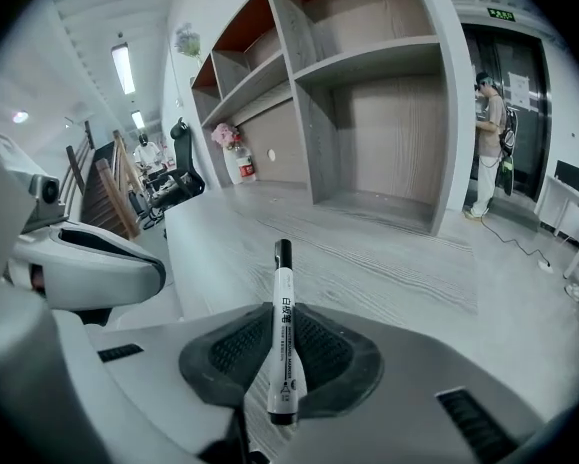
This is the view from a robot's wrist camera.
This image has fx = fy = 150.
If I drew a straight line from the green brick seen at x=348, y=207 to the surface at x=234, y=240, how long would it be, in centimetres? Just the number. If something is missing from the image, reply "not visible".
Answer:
not visible
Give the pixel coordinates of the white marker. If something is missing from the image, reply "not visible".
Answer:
x=282, y=322
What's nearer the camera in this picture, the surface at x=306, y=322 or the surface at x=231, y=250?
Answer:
surface at x=306, y=322
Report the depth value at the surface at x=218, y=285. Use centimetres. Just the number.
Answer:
18.6
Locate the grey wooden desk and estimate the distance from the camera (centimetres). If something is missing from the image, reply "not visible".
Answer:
x=360, y=254, 19.2 centimetres
